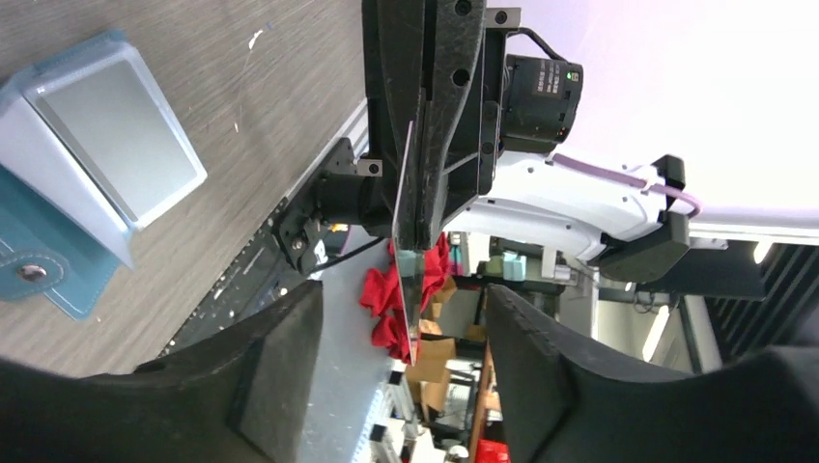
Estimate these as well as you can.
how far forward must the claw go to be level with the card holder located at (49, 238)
0.053 meters
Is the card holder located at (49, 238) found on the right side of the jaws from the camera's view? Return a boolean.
false
